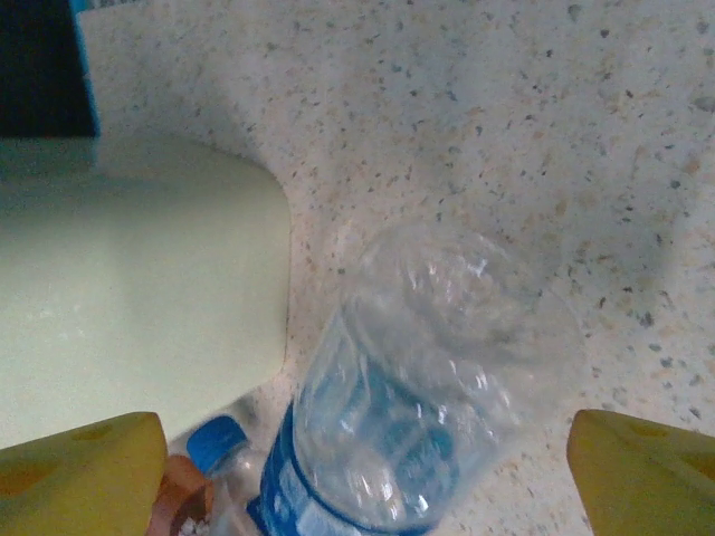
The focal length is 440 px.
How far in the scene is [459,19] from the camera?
0.410ft

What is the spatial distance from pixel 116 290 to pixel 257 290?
61mm

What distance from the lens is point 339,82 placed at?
0.521 feet

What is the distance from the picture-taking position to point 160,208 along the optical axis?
0.150m

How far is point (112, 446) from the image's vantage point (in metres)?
0.075

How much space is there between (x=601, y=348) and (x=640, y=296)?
19 millimetres

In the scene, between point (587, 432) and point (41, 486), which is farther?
point (587, 432)

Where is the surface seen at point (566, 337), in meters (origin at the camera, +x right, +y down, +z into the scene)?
(0.062, 0.020, 0.130)

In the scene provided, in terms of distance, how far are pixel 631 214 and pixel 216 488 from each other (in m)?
0.227

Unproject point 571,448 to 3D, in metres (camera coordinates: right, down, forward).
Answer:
(0.046, 0.038, 0.093)

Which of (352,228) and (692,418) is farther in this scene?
(352,228)

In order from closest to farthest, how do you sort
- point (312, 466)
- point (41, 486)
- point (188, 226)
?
point (41, 486), point (312, 466), point (188, 226)

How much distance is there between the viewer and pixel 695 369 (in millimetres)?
111

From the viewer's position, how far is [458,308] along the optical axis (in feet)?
0.495

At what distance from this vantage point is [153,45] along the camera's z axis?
0.229 meters

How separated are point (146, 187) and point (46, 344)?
0.060 metres

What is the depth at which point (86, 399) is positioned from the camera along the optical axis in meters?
0.142

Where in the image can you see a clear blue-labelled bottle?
(413, 402)

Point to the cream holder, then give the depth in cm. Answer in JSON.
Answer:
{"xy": [134, 302], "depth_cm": 14.4}
